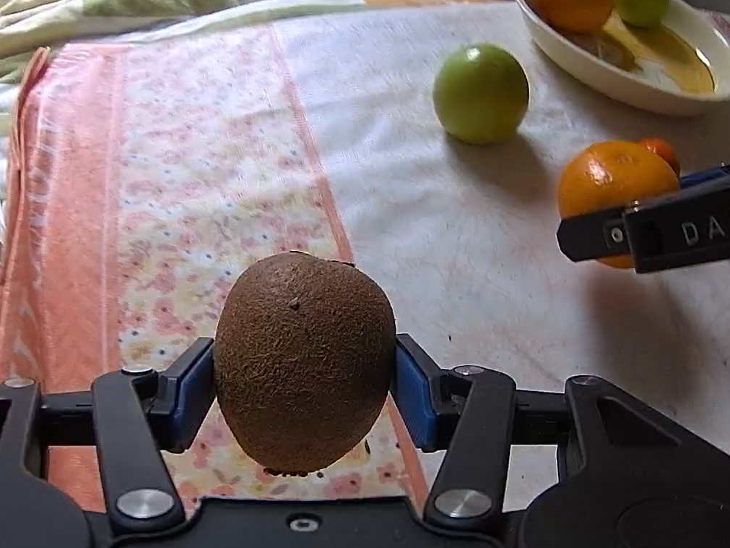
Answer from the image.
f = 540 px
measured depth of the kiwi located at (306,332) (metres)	0.126
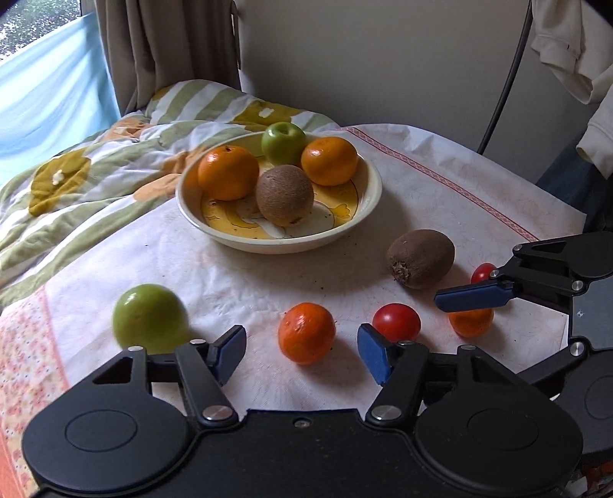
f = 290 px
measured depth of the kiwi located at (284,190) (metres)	0.232
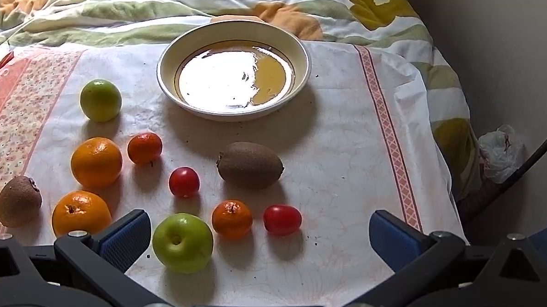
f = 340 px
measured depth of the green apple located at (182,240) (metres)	0.270
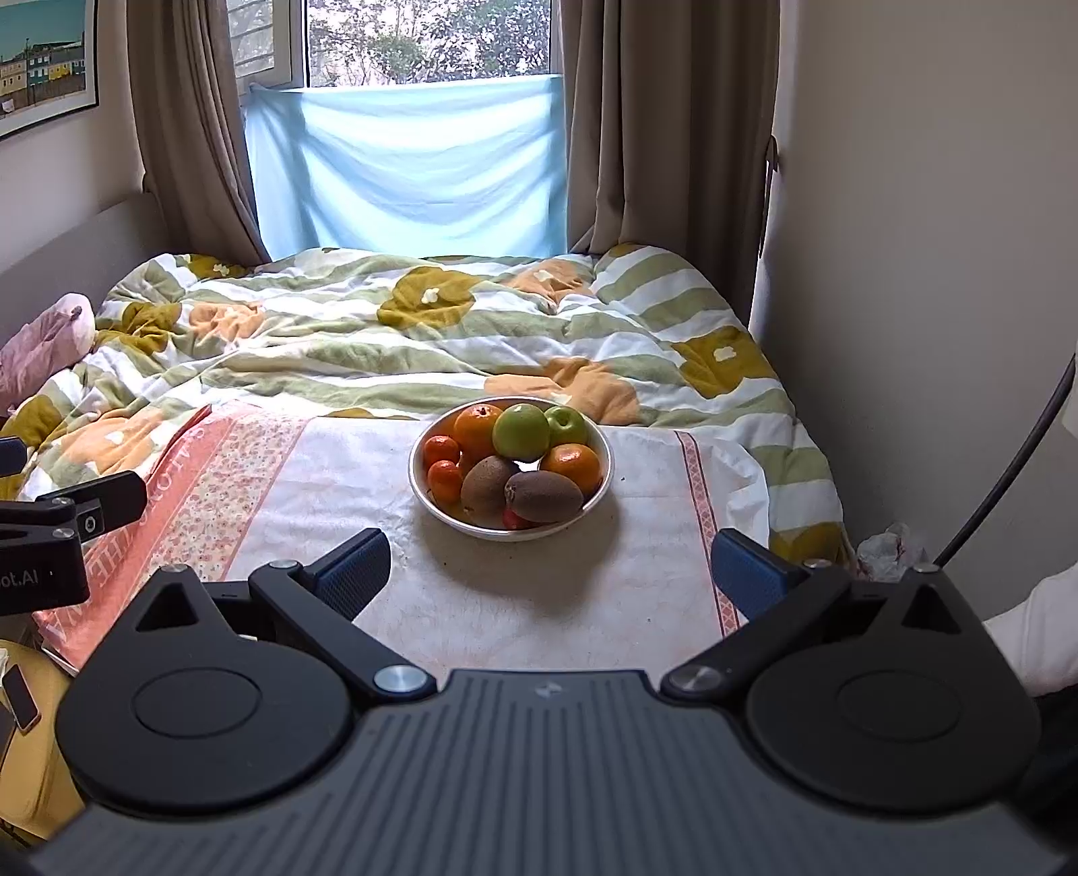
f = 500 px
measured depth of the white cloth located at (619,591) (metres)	0.404
